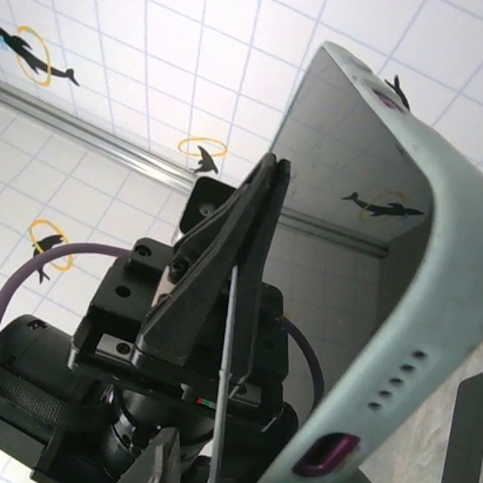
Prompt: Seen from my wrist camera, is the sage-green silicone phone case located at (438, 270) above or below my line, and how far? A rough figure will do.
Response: up: 2 inches

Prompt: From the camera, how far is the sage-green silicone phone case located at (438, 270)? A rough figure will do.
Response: 2 inches

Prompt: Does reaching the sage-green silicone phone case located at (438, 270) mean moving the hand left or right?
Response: right

